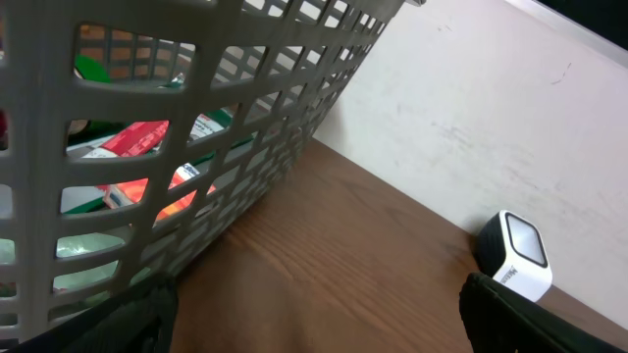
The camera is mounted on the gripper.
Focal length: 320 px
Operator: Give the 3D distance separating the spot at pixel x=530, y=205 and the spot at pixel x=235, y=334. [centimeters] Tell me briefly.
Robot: Close to 55.6 cm.
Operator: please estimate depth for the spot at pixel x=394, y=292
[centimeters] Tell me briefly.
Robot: About 38.0 cm.
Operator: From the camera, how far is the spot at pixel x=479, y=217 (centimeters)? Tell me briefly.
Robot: Close to 60.5 cm.
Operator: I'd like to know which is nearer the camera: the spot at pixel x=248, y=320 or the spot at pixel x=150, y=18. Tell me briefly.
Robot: Pretty sure it's the spot at pixel x=150, y=18.
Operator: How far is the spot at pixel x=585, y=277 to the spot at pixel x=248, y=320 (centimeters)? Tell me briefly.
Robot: I get 64.9 cm.
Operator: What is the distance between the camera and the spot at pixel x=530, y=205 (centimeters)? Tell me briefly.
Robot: Somewhere near 57.0 cm.
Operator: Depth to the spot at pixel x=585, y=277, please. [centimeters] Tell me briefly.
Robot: It's 58.9 cm away.
